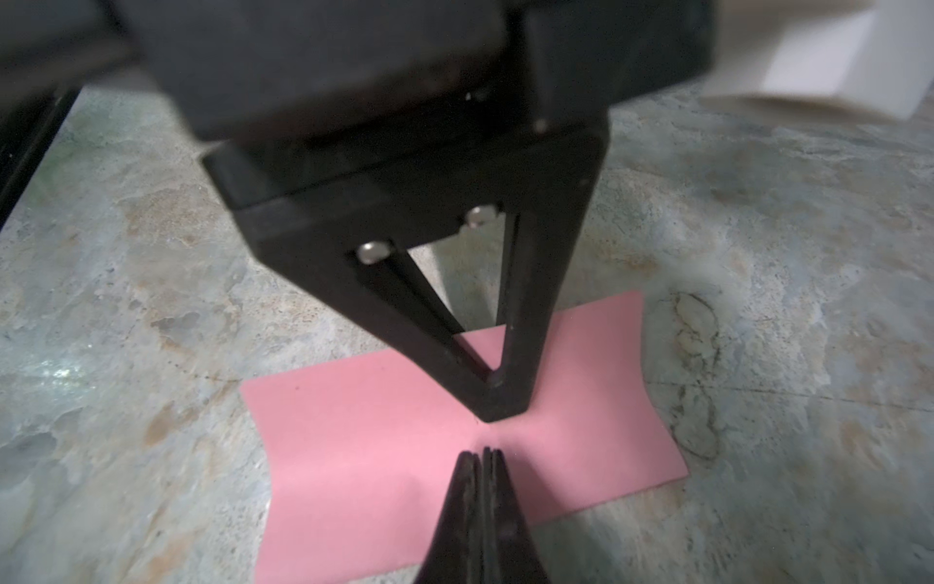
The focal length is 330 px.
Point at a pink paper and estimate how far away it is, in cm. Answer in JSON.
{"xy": [365, 432], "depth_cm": 10.4}
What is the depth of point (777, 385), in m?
0.104
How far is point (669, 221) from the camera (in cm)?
14.3
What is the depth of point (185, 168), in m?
0.201
